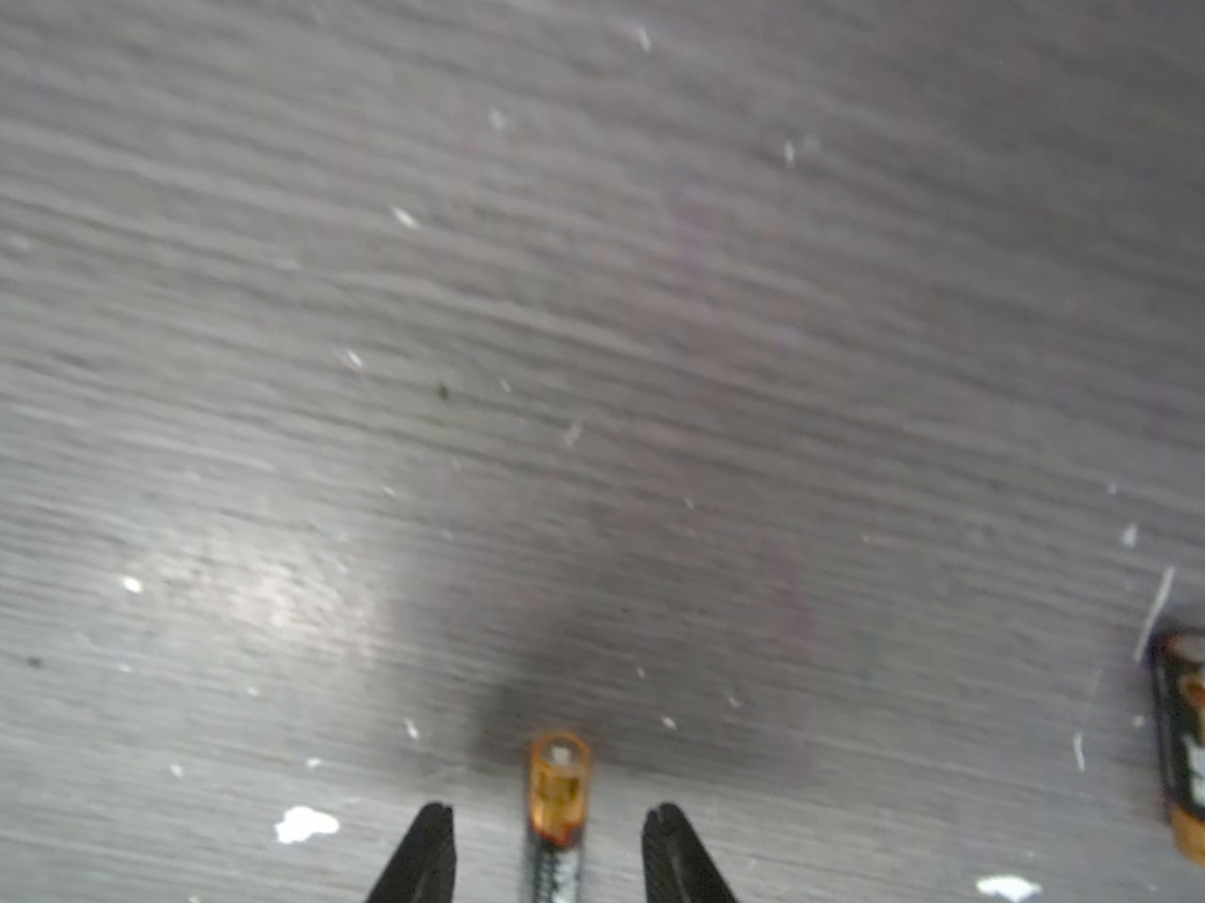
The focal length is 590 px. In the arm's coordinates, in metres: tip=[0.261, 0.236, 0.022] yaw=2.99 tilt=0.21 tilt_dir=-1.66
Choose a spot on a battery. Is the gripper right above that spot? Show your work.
Battery: at (1194, 655)
Spot straight below the gripper: (546, 831)
Offset right in the picture ≈ 0.108 m
Offset up in the picture ≈ 0.024 m
Picture right, in the arm's axes = (cos(yaw), sin(yaw)) = (cos(2.99), sin(2.99)) = (-0.989, 0.151)
Picture up, in the arm's axes = (-sin(yaw), cos(yaw)) = (-0.151, -0.989)
Move = offset right * picture right + offset up * picture up = 0.108 * (-0.989, 0.151) + 0.024 * (-0.151, -0.989) = (-0.110, -0.007) m
Target = tip + move = (0.261, 0.236) + (-0.110, -0.007) = (0.151, 0.229) m
Distance to move = sqrt((-0.110)^2 + (-0.007)^2) = 0.110 m
Lined up (within 0.02 m)? 0.110 >= 0.02, so no
